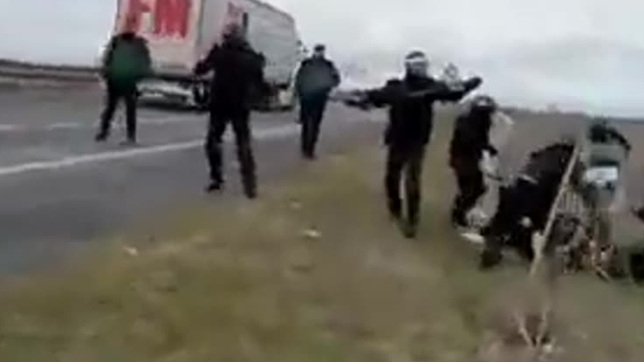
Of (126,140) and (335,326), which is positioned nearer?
(335,326)

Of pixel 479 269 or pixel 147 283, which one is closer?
pixel 147 283

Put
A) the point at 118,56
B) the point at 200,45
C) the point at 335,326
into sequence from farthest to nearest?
the point at 200,45, the point at 118,56, the point at 335,326

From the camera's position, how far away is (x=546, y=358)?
401 inches

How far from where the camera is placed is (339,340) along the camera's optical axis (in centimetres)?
906

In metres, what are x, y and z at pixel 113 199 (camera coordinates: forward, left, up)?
(15.51, 2.01, -0.18)

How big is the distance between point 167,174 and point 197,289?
953 centimetres

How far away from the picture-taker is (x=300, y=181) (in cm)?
2020

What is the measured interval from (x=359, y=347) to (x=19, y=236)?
3.62 m

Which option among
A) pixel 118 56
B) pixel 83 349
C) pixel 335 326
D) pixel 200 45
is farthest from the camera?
pixel 200 45

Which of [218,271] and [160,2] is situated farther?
[160,2]

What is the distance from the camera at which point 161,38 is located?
41747 millimetres

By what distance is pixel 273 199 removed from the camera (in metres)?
16.4

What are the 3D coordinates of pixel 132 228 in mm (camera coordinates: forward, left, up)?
(12797, 1507, -381)

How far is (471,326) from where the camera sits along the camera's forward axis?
423 inches

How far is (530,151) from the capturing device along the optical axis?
1570 centimetres

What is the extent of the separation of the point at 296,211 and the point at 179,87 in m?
27.7

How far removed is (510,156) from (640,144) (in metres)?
2.65

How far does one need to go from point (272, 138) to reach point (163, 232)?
20.8m

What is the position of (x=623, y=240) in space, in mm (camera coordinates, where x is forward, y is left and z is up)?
(16063, -3004, -591)

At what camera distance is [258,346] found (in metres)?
8.45

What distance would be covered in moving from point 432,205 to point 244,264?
7.99 m

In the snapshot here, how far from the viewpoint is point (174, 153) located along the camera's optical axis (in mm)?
23265
